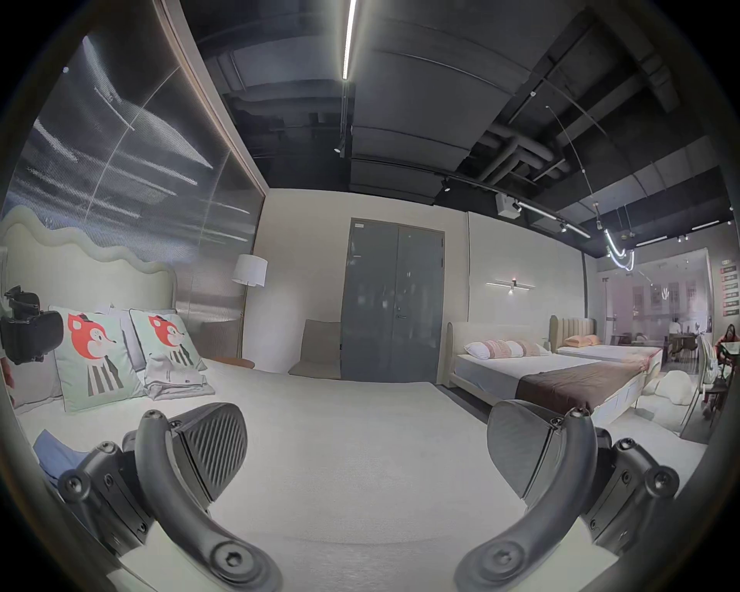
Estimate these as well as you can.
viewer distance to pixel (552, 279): 3.35 m
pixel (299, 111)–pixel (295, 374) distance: 3.16 m
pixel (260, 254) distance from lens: 2.82 m
